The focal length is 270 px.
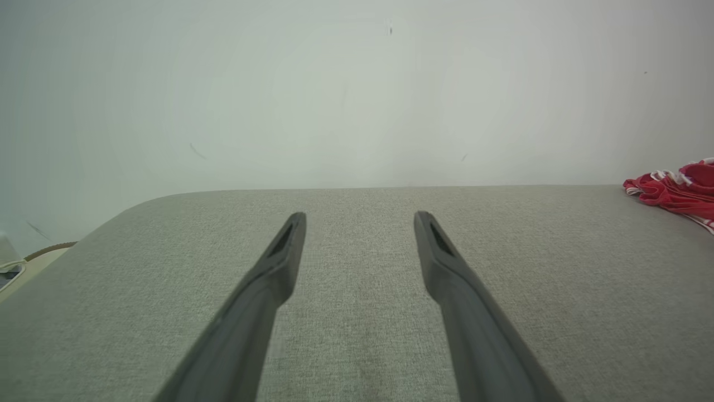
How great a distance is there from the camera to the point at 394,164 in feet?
1.86

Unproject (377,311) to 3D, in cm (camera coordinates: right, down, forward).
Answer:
(1.8, 8.9, 20.8)

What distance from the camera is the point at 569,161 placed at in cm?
58.9

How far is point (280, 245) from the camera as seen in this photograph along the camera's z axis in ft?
0.30

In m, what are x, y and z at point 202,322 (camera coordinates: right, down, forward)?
(-0.114, 0.096, 0.201)

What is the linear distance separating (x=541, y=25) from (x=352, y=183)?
46.4cm

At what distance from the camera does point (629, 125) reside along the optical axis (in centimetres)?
56.3

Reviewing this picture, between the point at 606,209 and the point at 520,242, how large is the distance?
0.19m

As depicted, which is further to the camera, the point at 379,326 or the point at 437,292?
the point at 379,326

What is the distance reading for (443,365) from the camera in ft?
0.57

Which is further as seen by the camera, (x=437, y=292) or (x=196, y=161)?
(x=196, y=161)

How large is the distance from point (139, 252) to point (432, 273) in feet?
1.04

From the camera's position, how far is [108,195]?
547 millimetres

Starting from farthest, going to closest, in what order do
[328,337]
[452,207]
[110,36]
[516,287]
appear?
[110,36]
[452,207]
[516,287]
[328,337]

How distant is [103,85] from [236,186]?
0.954ft

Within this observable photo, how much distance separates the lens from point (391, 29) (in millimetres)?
472

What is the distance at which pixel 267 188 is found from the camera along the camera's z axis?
0.56 metres

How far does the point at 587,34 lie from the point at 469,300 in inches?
26.83

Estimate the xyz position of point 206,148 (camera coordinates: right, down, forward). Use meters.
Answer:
(-0.289, -0.089, 0.527)

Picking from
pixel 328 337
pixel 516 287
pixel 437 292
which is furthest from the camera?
pixel 516 287

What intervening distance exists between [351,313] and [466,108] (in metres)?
0.47

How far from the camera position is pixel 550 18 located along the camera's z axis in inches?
18.83

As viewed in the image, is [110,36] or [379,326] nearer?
[379,326]
